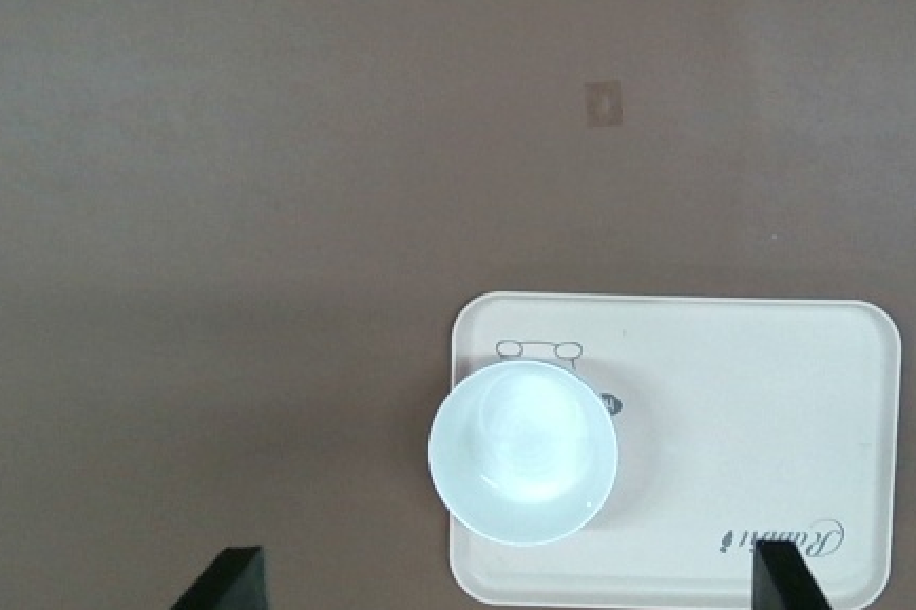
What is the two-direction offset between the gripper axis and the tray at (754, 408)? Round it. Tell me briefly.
Move the gripper 14 centimeters right and 8 centimeters down.

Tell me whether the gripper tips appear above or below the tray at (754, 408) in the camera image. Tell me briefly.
The gripper tips appear below the tray at (754, 408) in the camera image.

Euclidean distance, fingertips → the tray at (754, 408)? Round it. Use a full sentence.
The gap from the gripper tips to the tray at (754, 408) is around 43 centimeters.

